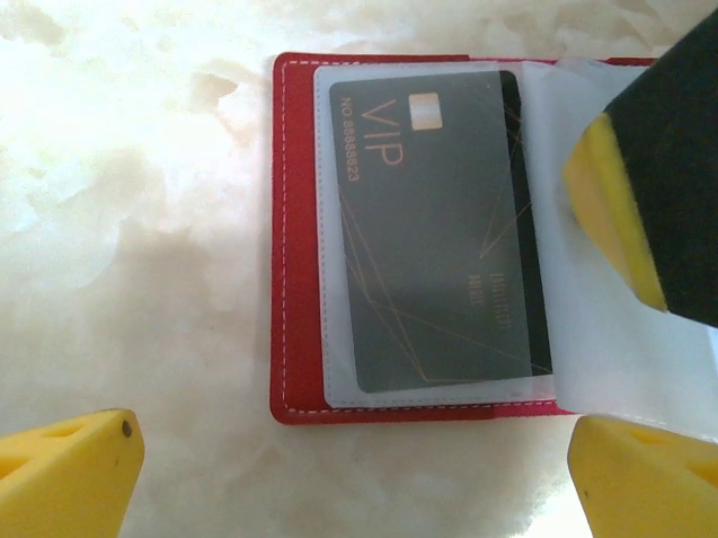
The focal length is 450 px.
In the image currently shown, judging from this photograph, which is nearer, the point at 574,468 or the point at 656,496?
the point at 656,496

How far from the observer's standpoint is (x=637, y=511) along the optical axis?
74 millimetres

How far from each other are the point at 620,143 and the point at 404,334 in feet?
0.21

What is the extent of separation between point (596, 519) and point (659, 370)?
44 millimetres

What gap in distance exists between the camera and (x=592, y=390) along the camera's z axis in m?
0.11

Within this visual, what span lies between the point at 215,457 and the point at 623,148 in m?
0.12

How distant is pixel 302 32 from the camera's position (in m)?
0.14

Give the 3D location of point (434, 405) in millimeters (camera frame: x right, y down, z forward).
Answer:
(19, 34, 112)

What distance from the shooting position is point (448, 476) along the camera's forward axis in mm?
118

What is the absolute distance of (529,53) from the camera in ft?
0.45

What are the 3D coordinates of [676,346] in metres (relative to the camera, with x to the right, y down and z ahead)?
(0.079, 0.019, 0.110)

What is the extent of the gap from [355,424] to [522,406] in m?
0.04

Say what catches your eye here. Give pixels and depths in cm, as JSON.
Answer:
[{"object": "card holder", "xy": [294, 236], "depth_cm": 11.9}]

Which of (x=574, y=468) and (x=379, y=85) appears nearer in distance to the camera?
(x=574, y=468)

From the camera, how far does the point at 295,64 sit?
12.9 centimetres

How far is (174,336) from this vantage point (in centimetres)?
12.1

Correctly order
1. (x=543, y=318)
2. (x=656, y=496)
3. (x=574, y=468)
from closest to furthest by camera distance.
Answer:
1. (x=656, y=496)
2. (x=574, y=468)
3. (x=543, y=318)

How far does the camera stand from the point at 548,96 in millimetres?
121
